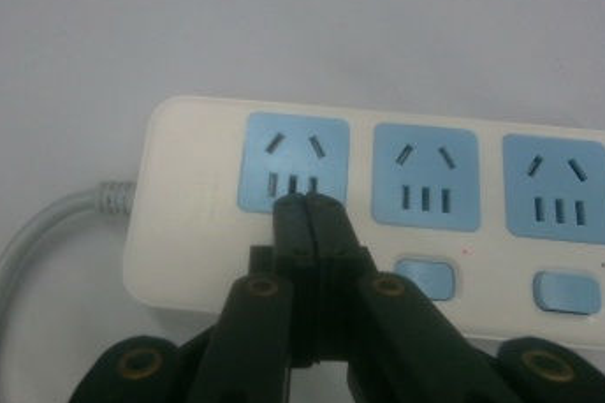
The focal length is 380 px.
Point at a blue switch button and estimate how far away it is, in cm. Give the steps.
Location: (567, 291)
Opposite edges: (532, 289), (601, 296)
Span in pixels = sqrt((601 - 532)**2 + (296 - 289)**2) = 69 px
Actual span ~ 2.0 cm
Depth = focal length * actual span / span in pixels = 380 * 2.0 / 69 = 11.0 cm
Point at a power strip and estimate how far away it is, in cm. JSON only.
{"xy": [495, 205], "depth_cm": 12.0}
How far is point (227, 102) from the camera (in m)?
0.130
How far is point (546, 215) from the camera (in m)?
0.119
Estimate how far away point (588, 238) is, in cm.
11.7
